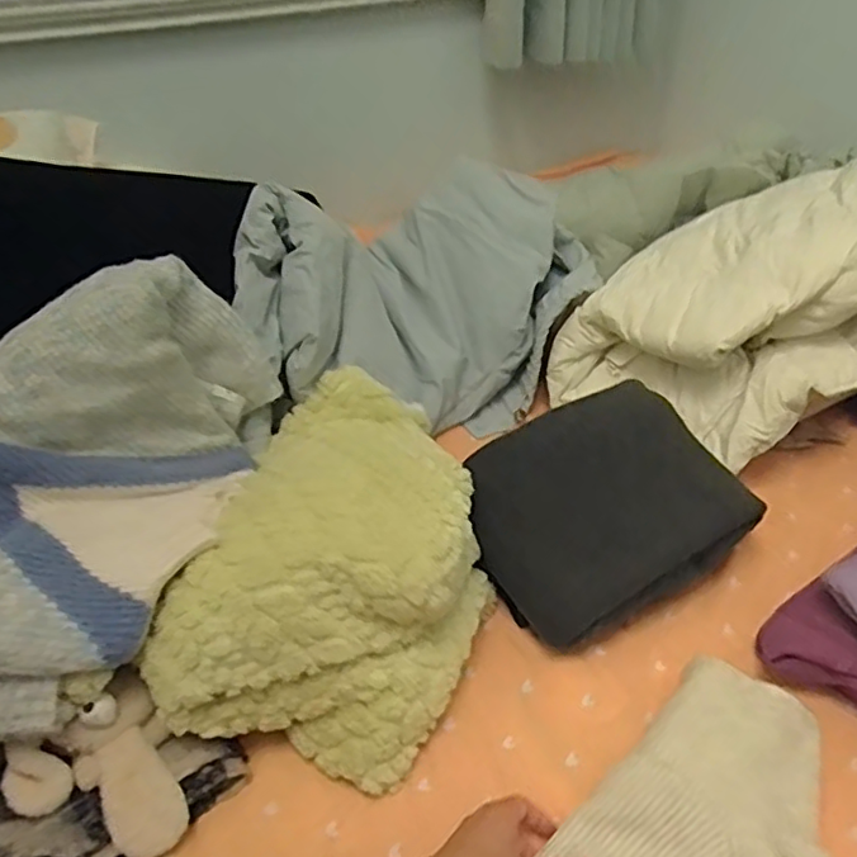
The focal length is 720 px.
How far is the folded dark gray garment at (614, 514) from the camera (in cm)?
67.6
